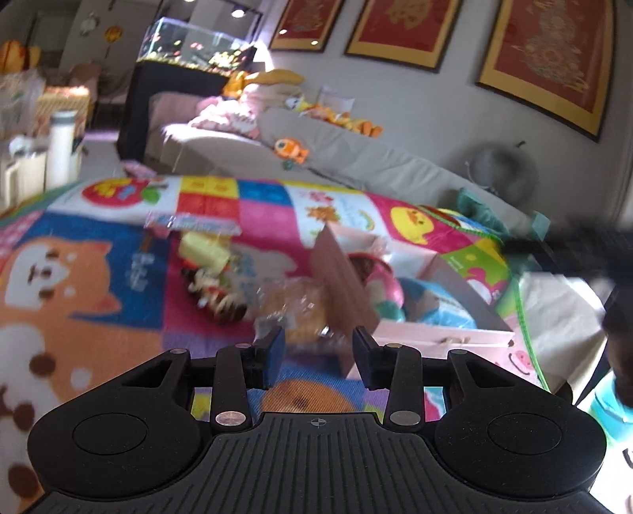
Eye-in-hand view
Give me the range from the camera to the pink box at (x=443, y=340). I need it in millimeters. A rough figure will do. 244
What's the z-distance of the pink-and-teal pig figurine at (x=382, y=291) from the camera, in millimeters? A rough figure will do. 242
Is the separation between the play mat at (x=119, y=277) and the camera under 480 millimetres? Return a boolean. true
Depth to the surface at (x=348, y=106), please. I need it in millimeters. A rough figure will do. 1641
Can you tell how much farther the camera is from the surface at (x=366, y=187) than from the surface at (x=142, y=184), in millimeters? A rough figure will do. 955
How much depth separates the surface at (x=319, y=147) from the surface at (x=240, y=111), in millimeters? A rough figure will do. 252
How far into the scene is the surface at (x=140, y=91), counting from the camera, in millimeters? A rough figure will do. 1621
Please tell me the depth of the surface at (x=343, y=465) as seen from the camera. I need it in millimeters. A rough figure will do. 47
